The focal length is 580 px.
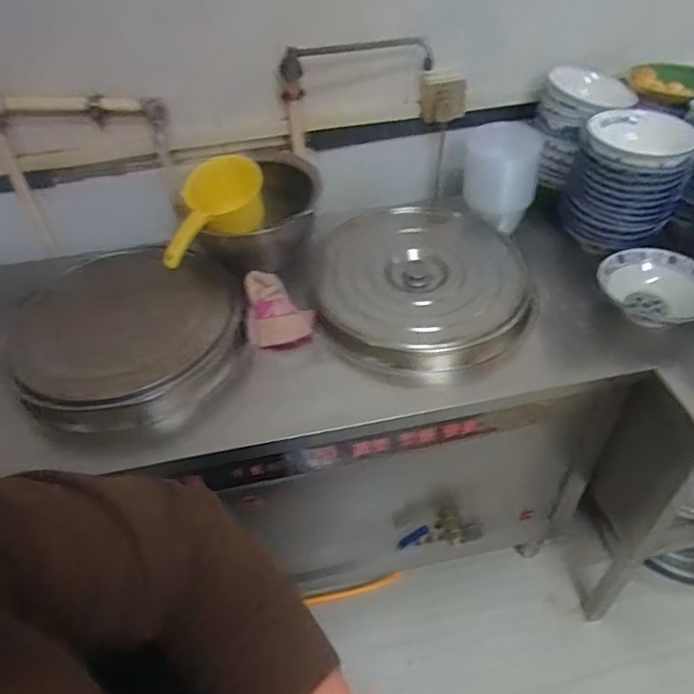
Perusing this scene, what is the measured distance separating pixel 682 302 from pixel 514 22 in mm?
640

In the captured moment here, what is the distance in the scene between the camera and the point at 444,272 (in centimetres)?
114.1

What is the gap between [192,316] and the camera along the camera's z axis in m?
1.039

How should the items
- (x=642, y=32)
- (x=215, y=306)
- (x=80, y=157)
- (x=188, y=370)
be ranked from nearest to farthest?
(x=188, y=370)
(x=215, y=306)
(x=80, y=157)
(x=642, y=32)

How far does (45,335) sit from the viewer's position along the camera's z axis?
1.041m

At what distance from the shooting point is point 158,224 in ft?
4.292

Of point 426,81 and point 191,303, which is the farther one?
point 426,81

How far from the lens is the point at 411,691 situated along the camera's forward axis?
135.5cm

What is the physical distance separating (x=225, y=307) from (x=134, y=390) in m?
0.244

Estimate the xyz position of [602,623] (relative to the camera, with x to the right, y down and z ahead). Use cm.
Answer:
(62.5, 67.6, 142.2)

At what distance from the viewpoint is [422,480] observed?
1146 mm

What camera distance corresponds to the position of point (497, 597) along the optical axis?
1508 mm

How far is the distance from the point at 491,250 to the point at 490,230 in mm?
42

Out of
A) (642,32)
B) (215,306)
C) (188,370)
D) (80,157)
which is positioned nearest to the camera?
(188,370)

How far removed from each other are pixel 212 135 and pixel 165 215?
8.59 inches

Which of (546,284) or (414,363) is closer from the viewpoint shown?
(414,363)

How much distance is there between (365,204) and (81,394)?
0.851 metres

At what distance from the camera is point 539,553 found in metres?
1.556

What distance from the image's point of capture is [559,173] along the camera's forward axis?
120.0 centimetres

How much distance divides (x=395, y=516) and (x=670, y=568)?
710 millimetres

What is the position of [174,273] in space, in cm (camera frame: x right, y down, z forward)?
(-35.2, -15.0, 118.9)

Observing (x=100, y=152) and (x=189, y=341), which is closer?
(x=189, y=341)

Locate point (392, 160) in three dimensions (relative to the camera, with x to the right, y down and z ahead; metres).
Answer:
(0.107, -0.439, 1.369)
